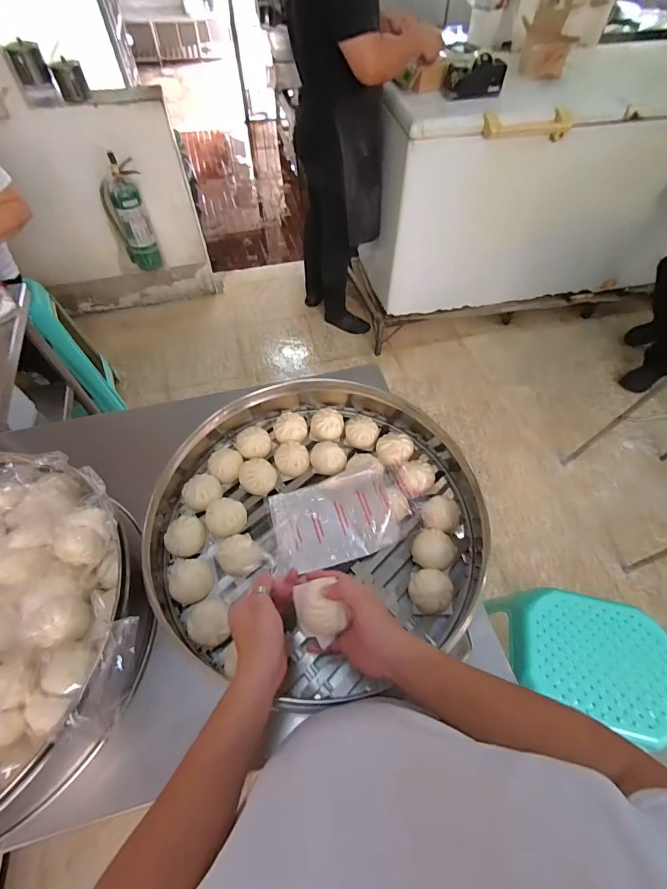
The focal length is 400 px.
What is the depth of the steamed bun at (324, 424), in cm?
81.6
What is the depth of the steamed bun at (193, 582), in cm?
64.0
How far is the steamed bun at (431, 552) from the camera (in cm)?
66.3
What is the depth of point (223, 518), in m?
0.69
